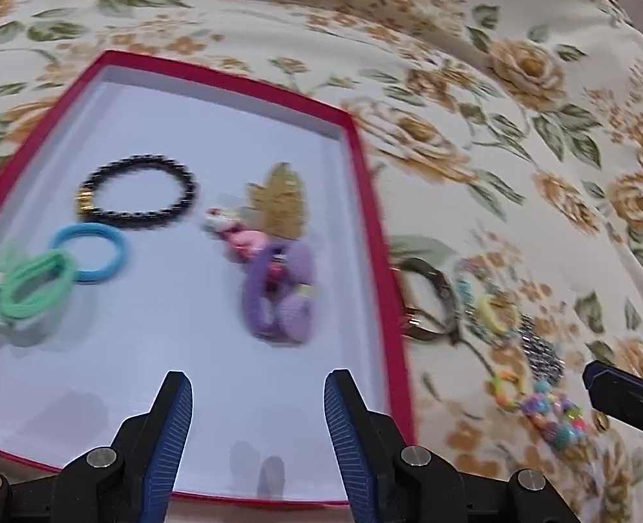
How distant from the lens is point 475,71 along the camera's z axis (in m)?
0.560

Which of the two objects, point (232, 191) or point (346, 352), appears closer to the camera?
point (346, 352)

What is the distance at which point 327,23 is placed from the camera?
0.453 metres

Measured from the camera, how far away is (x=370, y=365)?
0.206 meters

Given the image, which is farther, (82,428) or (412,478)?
(82,428)

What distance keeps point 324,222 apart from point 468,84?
42.6 centimetres

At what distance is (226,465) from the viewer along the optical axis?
0.484 feet

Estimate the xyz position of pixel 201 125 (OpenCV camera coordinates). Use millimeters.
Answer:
(-85, -101, 270)

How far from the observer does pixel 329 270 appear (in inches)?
9.36

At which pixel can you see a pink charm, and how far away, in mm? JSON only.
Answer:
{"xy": [236, 239], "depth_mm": 209}

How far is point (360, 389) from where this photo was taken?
0.646 ft

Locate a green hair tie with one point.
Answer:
(11, 300)

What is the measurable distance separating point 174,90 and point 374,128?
0.589 ft

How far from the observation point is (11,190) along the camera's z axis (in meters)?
0.157

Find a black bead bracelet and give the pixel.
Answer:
[134, 161]

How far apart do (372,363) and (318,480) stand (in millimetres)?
69

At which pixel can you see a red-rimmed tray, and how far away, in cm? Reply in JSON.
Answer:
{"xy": [371, 225], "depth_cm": 24.9}

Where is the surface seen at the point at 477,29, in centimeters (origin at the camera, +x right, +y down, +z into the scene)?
(26.7, -37.1, 53.0)

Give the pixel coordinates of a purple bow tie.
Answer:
(281, 300)

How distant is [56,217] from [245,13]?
35.7 cm

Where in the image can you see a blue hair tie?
(89, 277)

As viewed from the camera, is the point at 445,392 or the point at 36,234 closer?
the point at 36,234

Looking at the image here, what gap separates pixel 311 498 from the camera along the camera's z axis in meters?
0.154
